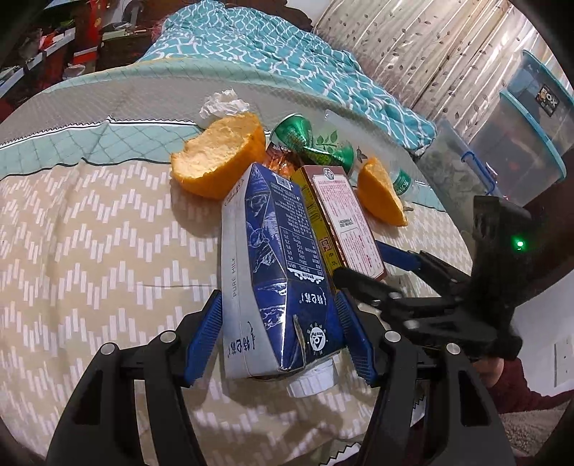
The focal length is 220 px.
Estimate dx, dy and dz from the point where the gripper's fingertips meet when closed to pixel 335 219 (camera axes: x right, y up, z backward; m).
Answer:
(0.046, 0.053, -0.051)

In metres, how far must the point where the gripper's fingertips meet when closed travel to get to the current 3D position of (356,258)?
0.084

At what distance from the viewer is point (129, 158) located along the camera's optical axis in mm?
174

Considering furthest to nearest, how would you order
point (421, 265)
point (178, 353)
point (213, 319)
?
point (421, 265)
point (213, 319)
point (178, 353)

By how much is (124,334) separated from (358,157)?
0.329 metres

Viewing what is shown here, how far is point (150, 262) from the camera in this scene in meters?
0.141

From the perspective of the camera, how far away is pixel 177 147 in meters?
0.207

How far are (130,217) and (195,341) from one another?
0.429ft

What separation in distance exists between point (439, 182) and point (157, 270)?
0.827 m

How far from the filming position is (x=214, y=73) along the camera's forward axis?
36.8 centimetres

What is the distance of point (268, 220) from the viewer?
11.5 cm

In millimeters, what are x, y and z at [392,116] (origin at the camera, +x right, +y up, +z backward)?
(496, 556, -775)

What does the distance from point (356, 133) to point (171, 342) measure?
0.324m

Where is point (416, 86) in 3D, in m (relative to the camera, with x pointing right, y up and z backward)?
(0.921, 1.057, -1.008)

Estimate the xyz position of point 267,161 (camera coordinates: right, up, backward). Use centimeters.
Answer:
(-1.4, 7.8, -20.4)

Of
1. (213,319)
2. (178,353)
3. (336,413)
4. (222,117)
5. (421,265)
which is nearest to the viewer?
(178,353)

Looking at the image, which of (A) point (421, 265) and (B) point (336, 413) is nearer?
(B) point (336, 413)

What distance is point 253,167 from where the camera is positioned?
5.41 inches

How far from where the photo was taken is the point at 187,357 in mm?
67

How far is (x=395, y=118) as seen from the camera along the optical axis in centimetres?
77.0

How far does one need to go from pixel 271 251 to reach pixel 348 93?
875 mm

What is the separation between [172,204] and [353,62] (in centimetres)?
166.5

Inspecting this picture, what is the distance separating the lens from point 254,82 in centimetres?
41.1

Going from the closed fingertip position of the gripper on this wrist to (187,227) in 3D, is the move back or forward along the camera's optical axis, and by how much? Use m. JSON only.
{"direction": "forward", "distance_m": 0.038}

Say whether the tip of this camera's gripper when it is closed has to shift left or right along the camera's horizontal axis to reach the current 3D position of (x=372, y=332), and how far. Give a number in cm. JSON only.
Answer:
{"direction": "right", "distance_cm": 3.7}

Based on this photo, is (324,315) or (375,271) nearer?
(324,315)

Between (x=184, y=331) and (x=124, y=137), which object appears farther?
(x=124, y=137)
